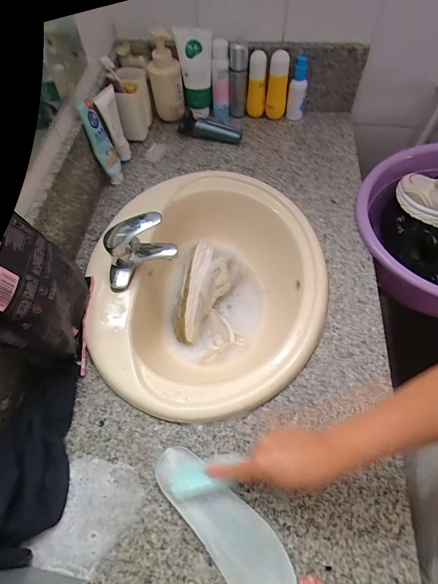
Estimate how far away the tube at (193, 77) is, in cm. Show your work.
Opposite edges: (194, 27), (194, 117)
Physical span ≈ 21.8 cm
Apparent span = 117 - 27 = 90 px
Focal length ≈ 340 px
Depth = focal length × physical span / apparent span = 340 × 21.8 / 90 = 82.4 cm
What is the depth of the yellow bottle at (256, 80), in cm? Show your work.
Opposite edges: (259, 49), (255, 118)
Physical span ≈ 17.0 cm
Apparent span = √((259 - 255)² + (118 - 49)²) = 69 px
Depth = focal length × physical span / apparent span = 340 × 17.0 / 69 = 83.8 cm
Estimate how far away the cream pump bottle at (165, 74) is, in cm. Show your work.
Opposite edges: (154, 27), (174, 122)
Physical span ≈ 23.9 cm
Apparent span = √((174 - 154)² + (122 - 27)²) = 97 px
Depth = focal length × physical span / apparent span = 340 × 23.9 / 97 = 83.8 cm
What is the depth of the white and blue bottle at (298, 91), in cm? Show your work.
Opposite edges: (303, 54), (292, 121)
Physical span ≈ 16.9 cm
Apparent span = √((303 - 292)² + (121 - 54)²) = 68 px
Depth = focal length × physical span / apparent span = 340 × 16.9 / 68 = 84.5 cm
